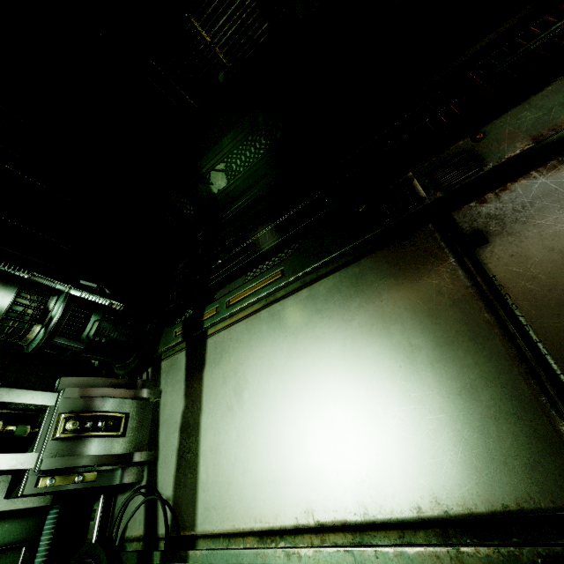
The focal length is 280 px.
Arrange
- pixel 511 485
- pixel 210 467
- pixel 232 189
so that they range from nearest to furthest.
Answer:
pixel 511 485, pixel 210 467, pixel 232 189

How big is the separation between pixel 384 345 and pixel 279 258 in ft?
4.06

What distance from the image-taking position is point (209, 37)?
3.12m

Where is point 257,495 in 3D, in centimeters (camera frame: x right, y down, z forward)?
(-14, 125, 165)

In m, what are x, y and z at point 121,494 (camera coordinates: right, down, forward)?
(-1.38, 1.82, 2.42)

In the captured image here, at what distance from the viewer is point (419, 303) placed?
1.53m

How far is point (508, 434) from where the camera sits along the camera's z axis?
1112 millimetres

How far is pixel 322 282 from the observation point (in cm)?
200

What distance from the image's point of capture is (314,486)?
1479 millimetres

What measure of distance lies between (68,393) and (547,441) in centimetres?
301

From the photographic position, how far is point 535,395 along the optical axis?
111 centimetres

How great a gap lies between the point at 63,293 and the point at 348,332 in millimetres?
2429

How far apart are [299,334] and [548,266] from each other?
134 centimetres

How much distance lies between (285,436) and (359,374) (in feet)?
1.95

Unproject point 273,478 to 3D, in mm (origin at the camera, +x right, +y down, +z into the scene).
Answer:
(-49, 1142, 1635)

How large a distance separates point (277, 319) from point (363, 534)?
1275 mm

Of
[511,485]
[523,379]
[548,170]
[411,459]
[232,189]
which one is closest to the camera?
[511,485]

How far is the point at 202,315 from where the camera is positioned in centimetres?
268

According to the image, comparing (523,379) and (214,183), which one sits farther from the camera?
(214,183)

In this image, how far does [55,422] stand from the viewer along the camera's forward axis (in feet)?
7.09

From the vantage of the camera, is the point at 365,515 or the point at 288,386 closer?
the point at 365,515

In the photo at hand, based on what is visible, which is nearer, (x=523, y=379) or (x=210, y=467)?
(x=523, y=379)

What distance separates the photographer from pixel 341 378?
1627mm
